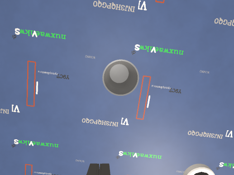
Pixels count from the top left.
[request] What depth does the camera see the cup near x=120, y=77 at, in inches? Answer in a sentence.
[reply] Measured from the camera, the cup near x=120, y=77 is 18.8 in away.
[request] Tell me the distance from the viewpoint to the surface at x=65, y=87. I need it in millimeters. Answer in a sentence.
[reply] Along the camera's viewing axis, the surface at x=65, y=87 is 482 mm out.
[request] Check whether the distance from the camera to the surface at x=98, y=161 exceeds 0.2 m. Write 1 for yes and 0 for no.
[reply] 1
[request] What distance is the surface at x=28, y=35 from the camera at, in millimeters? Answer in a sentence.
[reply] From the lens, the surface at x=28, y=35 is about 455 mm away.
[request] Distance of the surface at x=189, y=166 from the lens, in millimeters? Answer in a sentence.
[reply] Seen from the camera, the surface at x=189, y=166 lies at a depth of 537 mm.
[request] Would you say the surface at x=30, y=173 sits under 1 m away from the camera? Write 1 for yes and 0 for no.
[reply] 1
